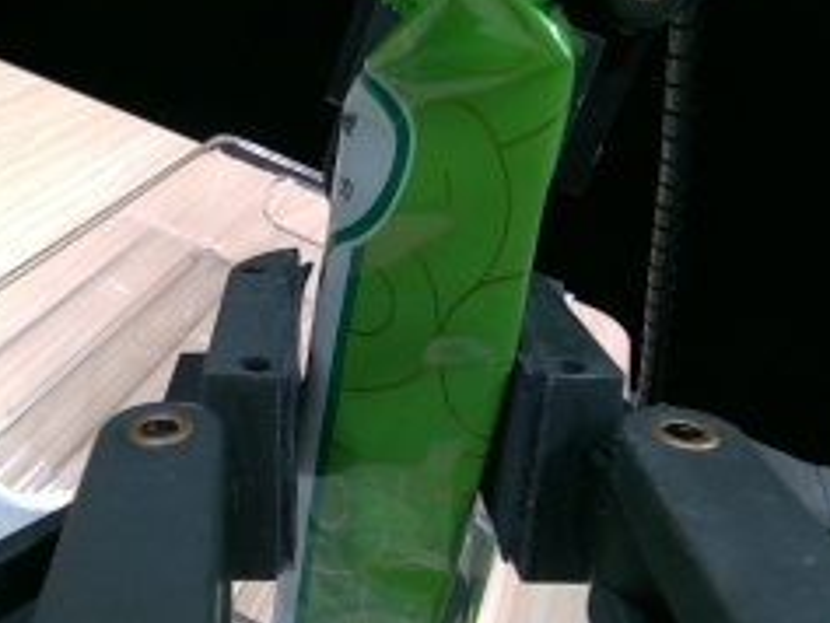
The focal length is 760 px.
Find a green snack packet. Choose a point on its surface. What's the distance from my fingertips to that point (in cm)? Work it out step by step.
Where the fingertips would meet: pixel (393, 369), depth ≈ 11.4 cm
Green snack packet: pixel (460, 96), depth ≈ 7.6 cm
Forward = object depth - fingertip depth = 7.6 - 11.4 = -3.8 cm
Right of the fingertips ≈ 0.4 cm
Down from the fingertips ≈ -3.0 cm
Total distance = √(forward² + right² + down²) = √((-3.8)² + 0.4² + (-3.0)²) = 4.9 cm
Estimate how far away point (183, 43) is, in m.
1.049
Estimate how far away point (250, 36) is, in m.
0.986
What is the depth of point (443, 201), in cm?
8.0
